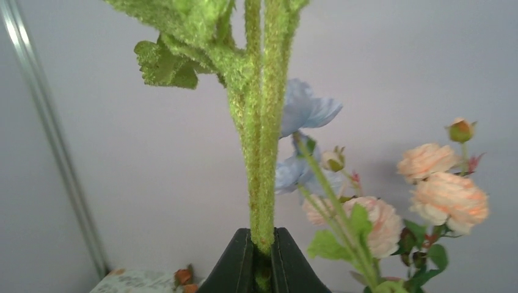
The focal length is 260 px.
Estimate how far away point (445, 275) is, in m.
0.595
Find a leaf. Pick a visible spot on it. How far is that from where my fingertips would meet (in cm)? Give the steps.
Where the fingertips would meet: pixel (265, 242), depth ~ 9.5 cm
Leaf: pixel (326, 248), depth ~ 28.7 cm
Forward = object depth - fingertip depth = 28.7 - 9.5 = 19.2 cm
Right of the fingertips ~ 7.1 cm
Down from the fingertips ~ 7.6 cm
Total distance = sqrt(forward**2 + right**2 + down**2) = sqrt(19.2**2 + 7.1**2 + 7.6**2) = 21.8 cm
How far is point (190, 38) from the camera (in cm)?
7.2
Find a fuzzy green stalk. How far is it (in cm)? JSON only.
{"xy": [362, 256], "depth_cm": 28.1}
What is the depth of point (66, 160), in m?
0.731
